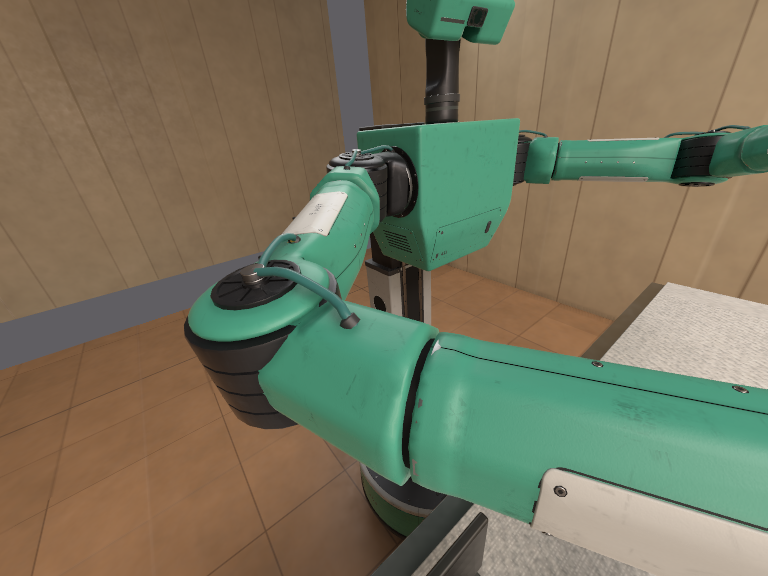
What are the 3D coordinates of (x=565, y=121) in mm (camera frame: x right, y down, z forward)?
(1208, -1109, 1999)

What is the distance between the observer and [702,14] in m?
1.426

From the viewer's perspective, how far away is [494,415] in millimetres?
120

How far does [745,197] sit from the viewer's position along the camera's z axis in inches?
59.46

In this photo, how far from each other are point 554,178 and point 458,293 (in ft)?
6.527

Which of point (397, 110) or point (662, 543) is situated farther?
point (397, 110)

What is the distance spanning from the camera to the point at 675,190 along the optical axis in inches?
66.90

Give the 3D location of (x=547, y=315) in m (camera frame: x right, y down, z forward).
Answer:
(1.255, 0.211, 2.306)

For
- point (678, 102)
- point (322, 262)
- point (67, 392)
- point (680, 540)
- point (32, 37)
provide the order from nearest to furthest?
point (680, 540), point (322, 262), point (678, 102), point (67, 392), point (32, 37)

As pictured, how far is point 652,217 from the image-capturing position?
1.817 metres

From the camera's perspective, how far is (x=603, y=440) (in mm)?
106

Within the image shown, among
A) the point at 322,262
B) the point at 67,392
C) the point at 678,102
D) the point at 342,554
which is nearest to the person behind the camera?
the point at 322,262

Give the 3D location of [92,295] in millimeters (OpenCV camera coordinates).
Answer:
(-3153, 81, 3248)

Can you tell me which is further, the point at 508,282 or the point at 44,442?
the point at 508,282

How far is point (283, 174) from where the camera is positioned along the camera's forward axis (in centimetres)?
407.9

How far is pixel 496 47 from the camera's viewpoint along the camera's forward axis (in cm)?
217.7

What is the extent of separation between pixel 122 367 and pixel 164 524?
4.604 feet

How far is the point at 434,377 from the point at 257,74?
4.527m

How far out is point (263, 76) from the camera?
358.7cm

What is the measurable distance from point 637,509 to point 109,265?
4.410 m

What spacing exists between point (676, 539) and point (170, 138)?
4.302 meters

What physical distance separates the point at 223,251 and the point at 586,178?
410.5 cm

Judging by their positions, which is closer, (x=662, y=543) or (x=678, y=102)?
(x=662, y=543)
